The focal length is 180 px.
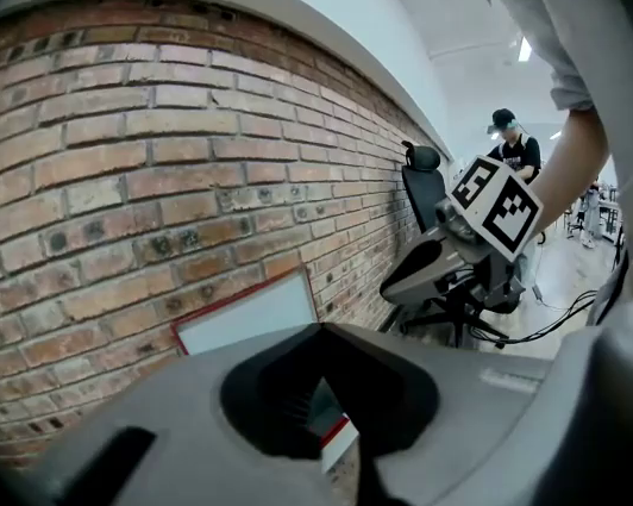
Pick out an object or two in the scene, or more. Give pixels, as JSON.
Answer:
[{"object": "person", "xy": [513, 148]}]

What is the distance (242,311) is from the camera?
0.416 metres

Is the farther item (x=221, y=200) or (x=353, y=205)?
(x=353, y=205)

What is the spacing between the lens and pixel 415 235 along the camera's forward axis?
1372 millimetres

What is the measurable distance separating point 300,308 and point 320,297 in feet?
0.334

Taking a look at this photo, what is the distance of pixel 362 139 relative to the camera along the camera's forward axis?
2.224 ft

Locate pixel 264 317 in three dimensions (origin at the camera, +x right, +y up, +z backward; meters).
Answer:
(-0.137, -0.173, -0.458)

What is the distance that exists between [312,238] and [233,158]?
0.315m

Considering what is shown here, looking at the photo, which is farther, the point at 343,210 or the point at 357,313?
the point at 357,313

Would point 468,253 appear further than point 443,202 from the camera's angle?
No

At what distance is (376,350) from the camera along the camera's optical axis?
0.257ft

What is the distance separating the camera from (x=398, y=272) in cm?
22.7

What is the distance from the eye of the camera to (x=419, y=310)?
125.6 cm

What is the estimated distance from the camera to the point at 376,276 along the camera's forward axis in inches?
36.10

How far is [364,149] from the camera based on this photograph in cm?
69.6

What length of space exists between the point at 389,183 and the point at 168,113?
976 millimetres

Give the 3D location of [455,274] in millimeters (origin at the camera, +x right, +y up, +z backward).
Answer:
(144, -25, -161)

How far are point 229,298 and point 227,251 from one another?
11.0cm
